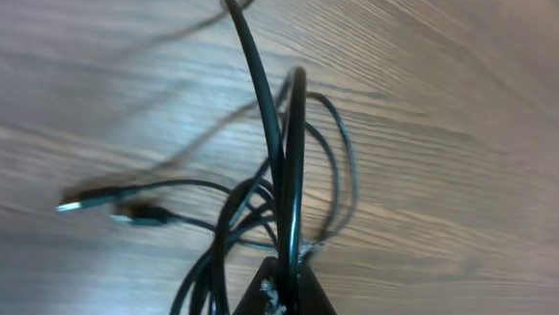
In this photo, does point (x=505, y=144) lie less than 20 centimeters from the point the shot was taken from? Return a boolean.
false
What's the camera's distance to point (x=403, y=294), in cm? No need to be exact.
That's 39 centimeters.
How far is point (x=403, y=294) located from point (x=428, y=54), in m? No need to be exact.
roughly 0.30 meters
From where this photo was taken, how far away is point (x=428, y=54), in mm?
Roughly 365 millimeters.
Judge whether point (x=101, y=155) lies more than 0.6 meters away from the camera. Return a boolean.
false
